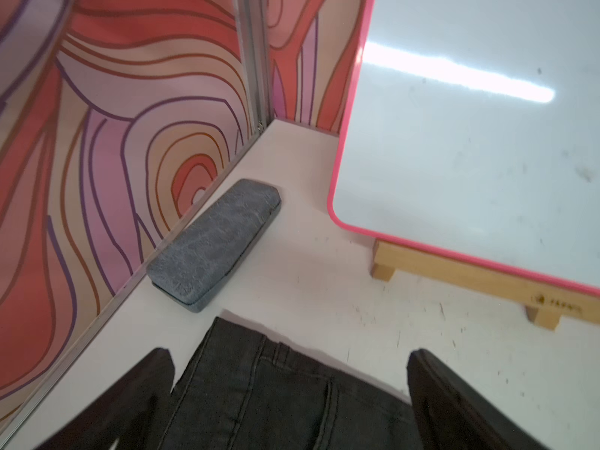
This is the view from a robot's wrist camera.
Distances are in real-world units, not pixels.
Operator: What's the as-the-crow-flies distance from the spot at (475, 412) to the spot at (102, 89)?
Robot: 333 mm.
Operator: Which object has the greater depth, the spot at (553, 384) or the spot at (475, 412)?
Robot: The spot at (553, 384).
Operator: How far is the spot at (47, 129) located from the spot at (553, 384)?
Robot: 485 mm.
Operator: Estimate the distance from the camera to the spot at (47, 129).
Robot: 202 mm.
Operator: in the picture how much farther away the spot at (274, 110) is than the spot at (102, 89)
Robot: 238 mm.
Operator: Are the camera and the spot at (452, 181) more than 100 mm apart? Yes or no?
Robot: Yes.
